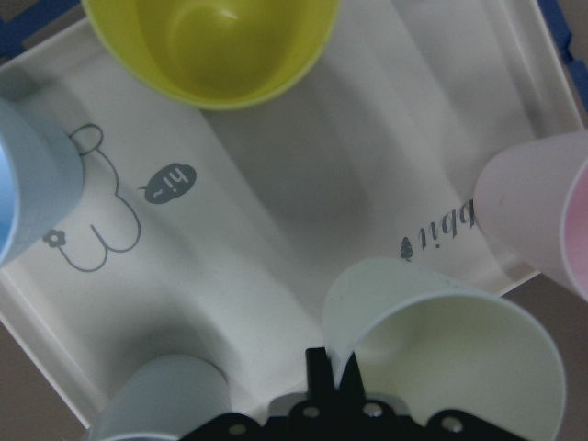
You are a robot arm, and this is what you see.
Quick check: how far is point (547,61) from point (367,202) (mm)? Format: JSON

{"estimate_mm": 148}

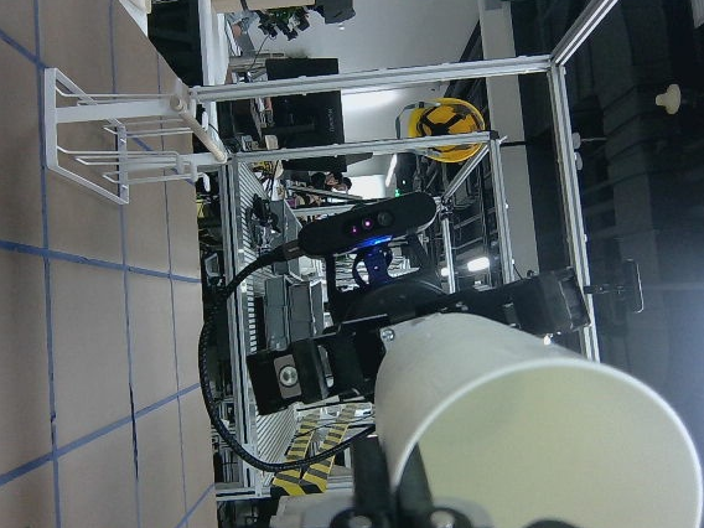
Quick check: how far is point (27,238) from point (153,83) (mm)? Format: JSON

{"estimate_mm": 599}

